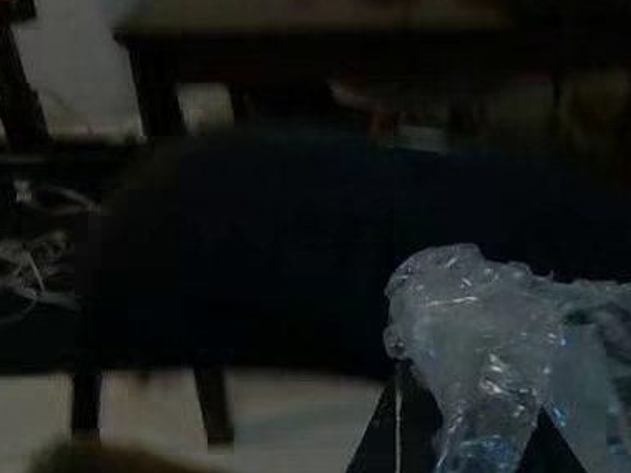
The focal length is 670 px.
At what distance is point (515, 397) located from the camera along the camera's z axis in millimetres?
77

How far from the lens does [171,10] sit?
862 mm

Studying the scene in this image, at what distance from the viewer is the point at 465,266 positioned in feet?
0.354

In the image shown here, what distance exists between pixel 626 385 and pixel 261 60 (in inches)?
29.92

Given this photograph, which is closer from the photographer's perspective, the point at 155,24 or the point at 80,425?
the point at 80,425

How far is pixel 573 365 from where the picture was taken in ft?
0.340

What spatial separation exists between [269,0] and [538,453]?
2.885ft

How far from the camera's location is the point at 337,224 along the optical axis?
0.459 meters

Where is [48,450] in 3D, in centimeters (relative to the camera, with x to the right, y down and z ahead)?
(-16.7, 13.6, 44.4)

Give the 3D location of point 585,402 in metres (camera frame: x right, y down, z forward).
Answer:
(0.042, 0.026, 0.101)

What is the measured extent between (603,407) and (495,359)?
0.032 m

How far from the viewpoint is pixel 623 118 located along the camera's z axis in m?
0.864

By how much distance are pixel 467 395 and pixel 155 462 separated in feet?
1.282

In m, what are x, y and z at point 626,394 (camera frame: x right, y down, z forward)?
(0.051, 0.026, 0.106)

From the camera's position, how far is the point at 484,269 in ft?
0.348

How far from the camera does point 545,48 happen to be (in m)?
0.803

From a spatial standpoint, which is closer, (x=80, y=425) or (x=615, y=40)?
(x=80, y=425)

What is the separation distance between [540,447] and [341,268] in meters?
0.389

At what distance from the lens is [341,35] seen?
2.642 ft

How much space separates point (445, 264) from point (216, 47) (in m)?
0.754
